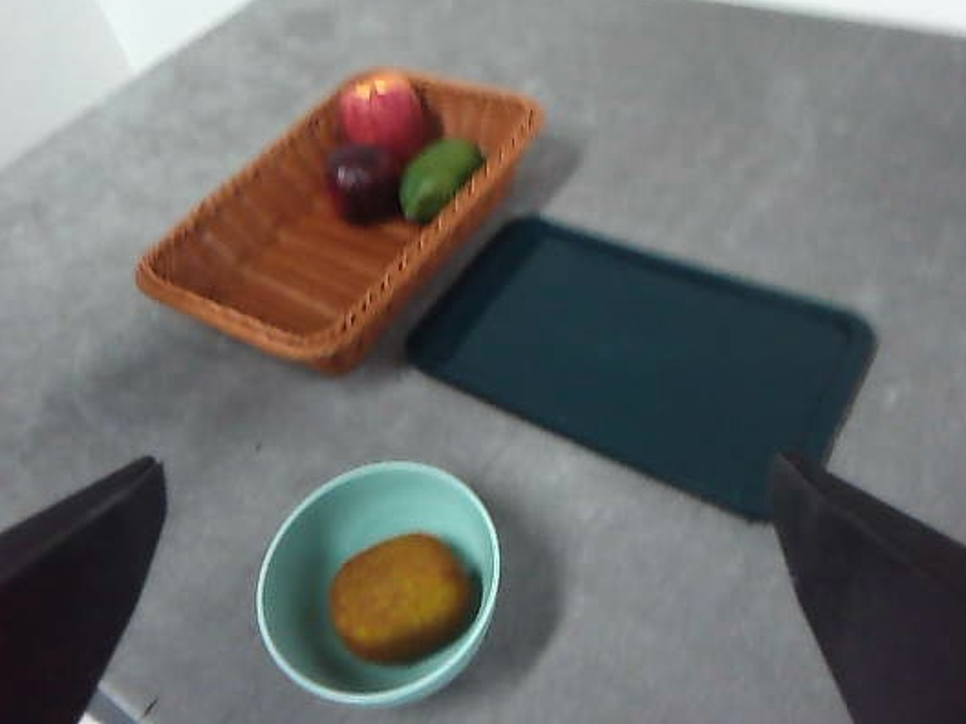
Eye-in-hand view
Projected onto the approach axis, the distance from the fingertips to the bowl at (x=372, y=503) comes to 271mm.
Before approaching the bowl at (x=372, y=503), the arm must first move 52mm to the left and 203mm down.
